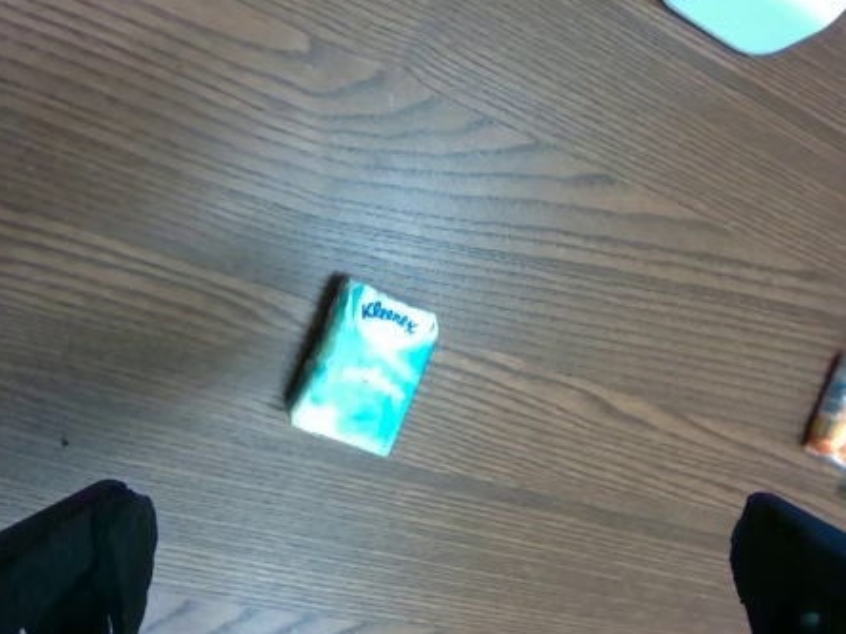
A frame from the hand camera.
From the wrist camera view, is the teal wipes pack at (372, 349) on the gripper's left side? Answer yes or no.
yes
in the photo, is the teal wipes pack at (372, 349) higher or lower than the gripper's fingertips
In the photo, the teal wipes pack at (372, 349) appears higher than the gripper's fingertips.
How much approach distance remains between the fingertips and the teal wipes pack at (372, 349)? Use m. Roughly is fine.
I'd say 0.18m.
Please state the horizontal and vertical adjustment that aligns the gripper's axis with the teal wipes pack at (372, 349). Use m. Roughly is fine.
You'd move 0.03m to the left and 0.08m down.
